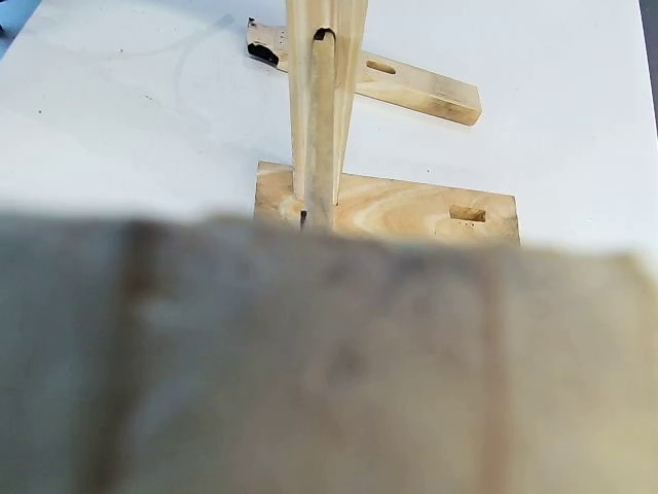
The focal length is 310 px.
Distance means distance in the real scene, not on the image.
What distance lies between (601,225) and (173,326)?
358 mm

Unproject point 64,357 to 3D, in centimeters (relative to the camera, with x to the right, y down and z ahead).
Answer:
(-6.7, 2.2, 8.0)

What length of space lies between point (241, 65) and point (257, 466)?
0.322 m

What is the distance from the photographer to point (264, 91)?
281 millimetres

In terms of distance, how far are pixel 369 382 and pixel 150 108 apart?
29.6cm

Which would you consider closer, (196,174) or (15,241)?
(15,241)

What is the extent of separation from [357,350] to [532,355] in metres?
0.064

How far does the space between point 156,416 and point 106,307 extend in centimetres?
3.9

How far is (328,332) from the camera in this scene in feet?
0.297

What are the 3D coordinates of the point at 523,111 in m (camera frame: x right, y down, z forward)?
(0.193, -0.155, 0.303)

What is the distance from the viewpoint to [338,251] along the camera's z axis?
0.112 meters

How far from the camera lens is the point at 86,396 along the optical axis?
7.4 centimetres

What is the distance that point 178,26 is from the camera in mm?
286

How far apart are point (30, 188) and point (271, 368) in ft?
0.919

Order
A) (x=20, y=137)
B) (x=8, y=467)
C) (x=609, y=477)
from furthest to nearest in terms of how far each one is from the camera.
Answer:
(x=20, y=137), (x=609, y=477), (x=8, y=467)

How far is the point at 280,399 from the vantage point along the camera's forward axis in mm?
76

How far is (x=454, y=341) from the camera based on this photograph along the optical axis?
0.330ft

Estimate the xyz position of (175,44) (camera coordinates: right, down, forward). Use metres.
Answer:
(-0.135, -0.205, 0.282)

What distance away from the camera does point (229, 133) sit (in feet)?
0.876

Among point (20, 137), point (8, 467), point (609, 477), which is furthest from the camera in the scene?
point (20, 137)

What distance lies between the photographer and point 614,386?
0.367 feet

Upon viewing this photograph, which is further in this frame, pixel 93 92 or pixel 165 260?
pixel 93 92
